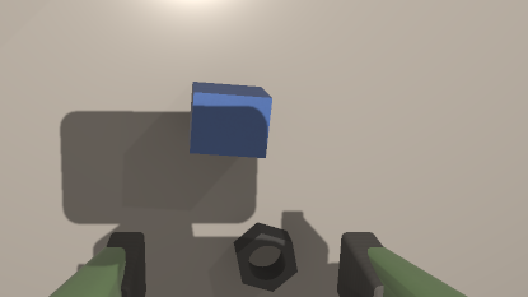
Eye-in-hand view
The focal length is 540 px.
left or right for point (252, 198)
Right

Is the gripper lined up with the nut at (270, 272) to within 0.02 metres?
No

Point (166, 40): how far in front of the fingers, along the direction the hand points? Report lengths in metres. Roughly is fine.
0.11 metres

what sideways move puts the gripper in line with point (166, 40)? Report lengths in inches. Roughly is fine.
Left 1 inch

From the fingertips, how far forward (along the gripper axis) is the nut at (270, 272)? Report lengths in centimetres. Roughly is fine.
10 centimetres

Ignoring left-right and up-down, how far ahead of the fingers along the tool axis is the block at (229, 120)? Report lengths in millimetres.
76 millimetres

